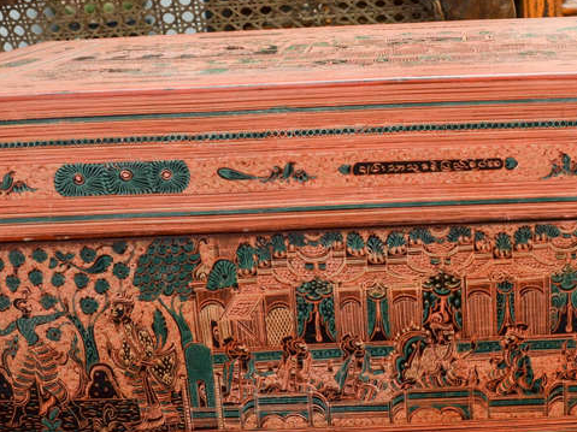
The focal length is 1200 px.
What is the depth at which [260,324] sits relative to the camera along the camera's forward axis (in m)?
0.68

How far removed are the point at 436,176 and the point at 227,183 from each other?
0.11 m

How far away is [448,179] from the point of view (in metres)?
0.65

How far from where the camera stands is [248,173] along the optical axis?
2.15 feet

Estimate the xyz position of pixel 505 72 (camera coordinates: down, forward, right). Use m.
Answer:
(-0.08, 0.64, 0.12)

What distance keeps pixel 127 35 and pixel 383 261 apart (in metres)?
0.67

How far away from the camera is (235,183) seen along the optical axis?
25.9 inches

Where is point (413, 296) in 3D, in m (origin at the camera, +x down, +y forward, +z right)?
(0.04, 0.66, 0.07)

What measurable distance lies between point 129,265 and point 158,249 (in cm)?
2

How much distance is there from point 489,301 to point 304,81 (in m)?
0.16

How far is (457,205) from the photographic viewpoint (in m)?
0.65

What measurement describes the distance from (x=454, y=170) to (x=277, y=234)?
10 cm

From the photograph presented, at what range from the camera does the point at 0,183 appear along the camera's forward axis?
67 centimetres

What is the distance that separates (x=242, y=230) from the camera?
67cm

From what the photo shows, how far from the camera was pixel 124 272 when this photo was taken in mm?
678

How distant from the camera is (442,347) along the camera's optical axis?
666 mm

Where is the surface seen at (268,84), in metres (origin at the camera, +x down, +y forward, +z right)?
(-0.07, 0.65, -0.01)

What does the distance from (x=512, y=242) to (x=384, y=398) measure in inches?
4.5
